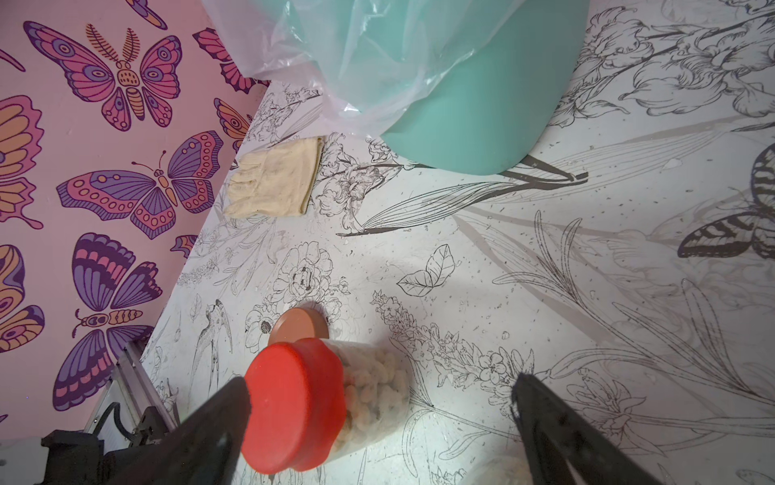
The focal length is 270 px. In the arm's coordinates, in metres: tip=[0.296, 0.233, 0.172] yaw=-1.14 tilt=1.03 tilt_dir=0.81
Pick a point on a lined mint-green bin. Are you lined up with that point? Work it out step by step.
Lined mint-green bin: at (469, 130)
Going straight down, the gripper lands at: (488, 388)
Gap right in the picture ≈ 0.031 m (measured parallel to the ground, though from here the point appears left of the landing spot)
Gap up in the picture ≈ 0.172 m
Picture right, in the arm's axes = (cos(yaw), sin(yaw)) = (cos(-1.14), sin(-1.14)) = (0.418, -0.909)
Picture up, in the arm's axes = (-sin(yaw), cos(yaw)) = (0.909, 0.418)
Move = gap right * picture right + gap up * picture up = 0.031 * (0.418, -0.909) + 0.172 * (0.909, 0.418) = (0.169, 0.044) m
Target = tip + move = (0.296, 0.233) + (0.169, 0.044) = (0.465, 0.277) m
Length of the move = sqrt(0.169^2 + 0.044^2) = 0.175 m
Lined up (within 0.02 m)? 0.175 >= 0.02, so no
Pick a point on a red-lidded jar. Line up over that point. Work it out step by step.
Red-lidded jar: at (329, 389)
Going straight down, the gripper lands at: (488, 388)
Gap right in the picture ≈ -0.066 m
Gap up in the picture ≈ 0.000 m
Picture right, in the arm's axes = (cos(yaw), sin(yaw)) = (cos(-1.14), sin(-1.14)) = (0.418, -0.909)
Picture up, in the arm's axes = (-sin(yaw), cos(yaw)) = (0.909, 0.418)
Move = gap right * picture right + gap up * picture up = -0.066 * (0.418, -0.909) + 0.000 * (0.909, 0.418) = (-0.028, 0.060) m
Target = tip + move = (0.296, 0.233) + (-0.028, 0.060) = (0.268, 0.293) m
Length of the move = sqrt((-0.028)^2 + 0.060^2) = 0.066 m
Already lined up (within 0.02 m)? 0.066 >= 0.02, so no
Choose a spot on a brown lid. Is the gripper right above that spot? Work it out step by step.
Brown lid: at (300, 324)
Going straight down, the gripper lands at: (488, 388)
Gap right in the picture ≈ -0.201 m
Gap up in the picture ≈ 0.061 m
Picture right, in the arm's axes = (cos(yaw), sin(yaw)) = (cos(-1.14), sin(-1.14)) = (0.418, -0.909)
Picture up, in the arm's axes = (-sin(yaw), cos(yaw)) = (0.909, 0.418)
Move = gap right * picture right + gap up * picture up = -0.201 * (0.418, -0.909) + 0.061 * (0.909, 0.418) = (-0.029, 0.208) m
Target = tip + move = (0.296, 0.233) + (-0.029, 0.208) = (0.267, 0.441) m
Length of the move = sqrt((-0.029)^2 + 0.208^2) = 0.210 m
Lined up (within 0.02 m)? 0.210 >= 0.02, so no
